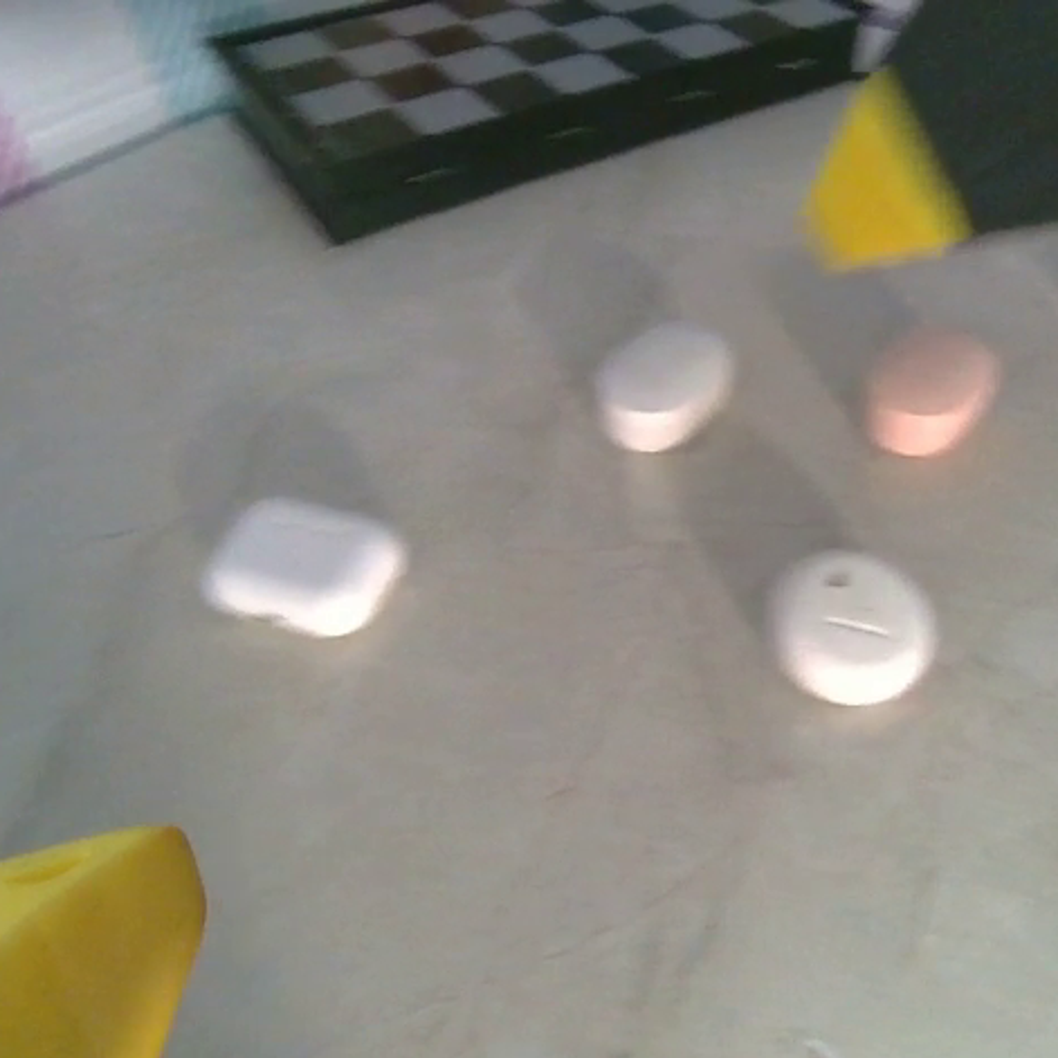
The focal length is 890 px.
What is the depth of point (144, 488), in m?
0.331
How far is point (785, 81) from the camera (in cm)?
52.5
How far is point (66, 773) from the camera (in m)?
0.256
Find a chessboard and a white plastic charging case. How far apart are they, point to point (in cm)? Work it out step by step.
Chessboard: at (396, 113), depth ≈ 44.1 cm
White plastic charging case: at (313, 571), depth ≈ 27.8 cm
Difference in the image plane ≈ 22.6 cm
Depth difference = 44.1 − 27.8 = 16.3 cm
Distance = √(difference in the image plane² + depth difference²) = √(22.6² + 16.3²) = 27.9 cm
